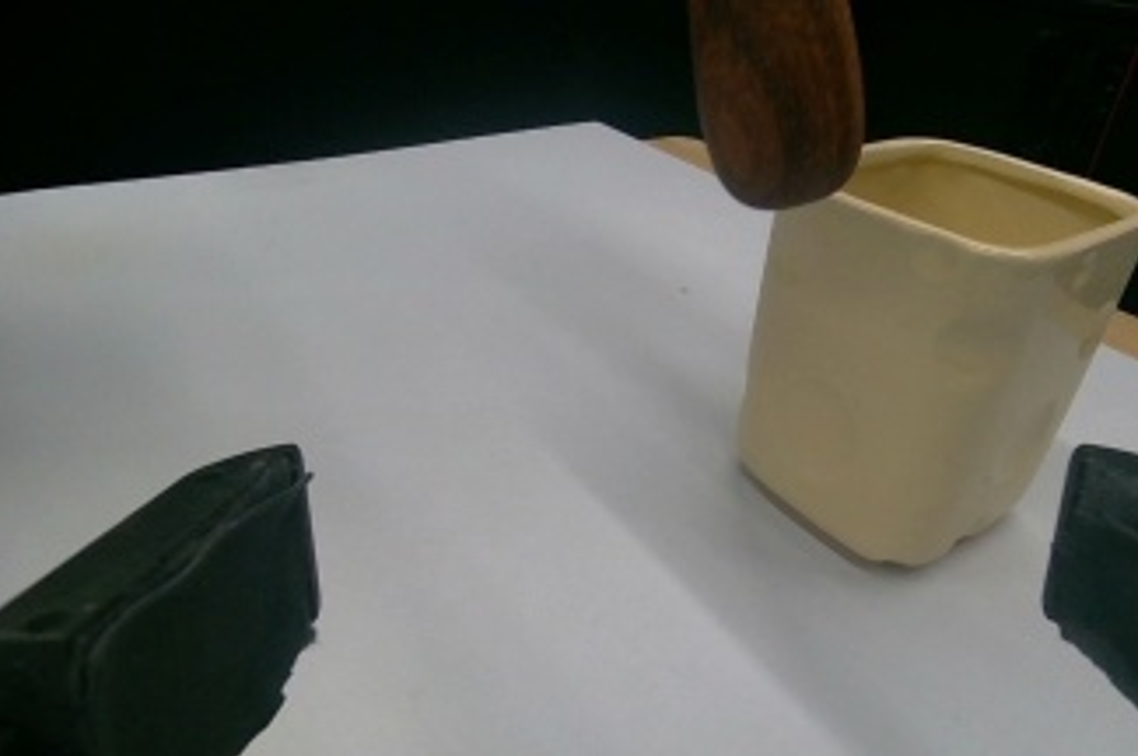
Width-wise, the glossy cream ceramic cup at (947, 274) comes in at 0.098 m.
